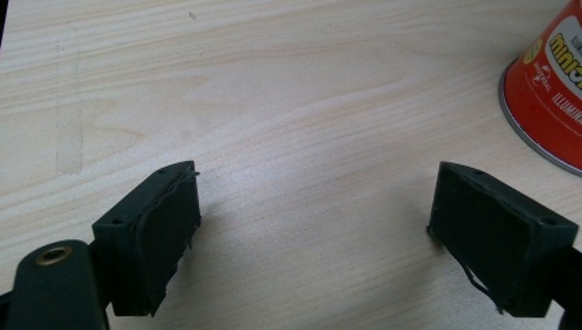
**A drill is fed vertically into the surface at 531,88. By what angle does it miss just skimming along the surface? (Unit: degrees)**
3°

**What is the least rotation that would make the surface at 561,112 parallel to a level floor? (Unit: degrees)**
87°

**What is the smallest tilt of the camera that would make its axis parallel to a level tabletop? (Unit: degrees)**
62°

